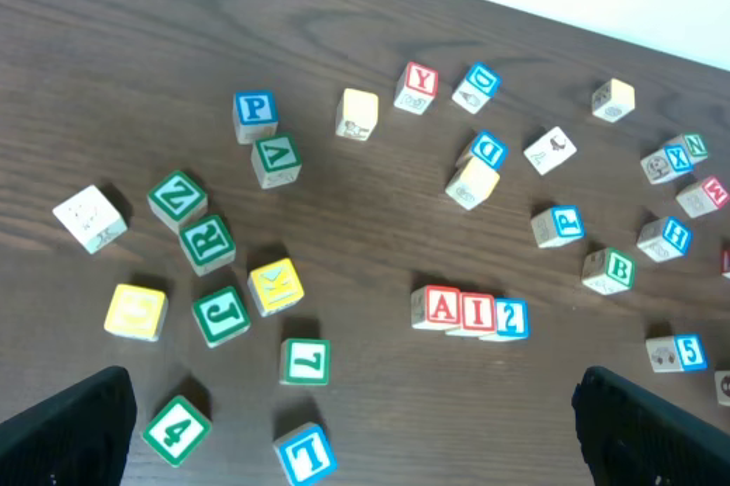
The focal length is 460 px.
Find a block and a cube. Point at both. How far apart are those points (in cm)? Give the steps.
Block: at (87, 214), depth ≈ 29.8 cm
Cube: at (177, 430), depth ≈ 27.5 cm
Gap in the image plane ≈ 14.9 cm
Depth gap = 29.8 − 27.5 = 2.3 cm
Distance = √(gap in the image plane² + depth gap²) = √(14.9² + 2.3²) = 15.1 cm
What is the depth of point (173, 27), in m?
0.392
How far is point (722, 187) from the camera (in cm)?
47.9
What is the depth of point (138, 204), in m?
0.339
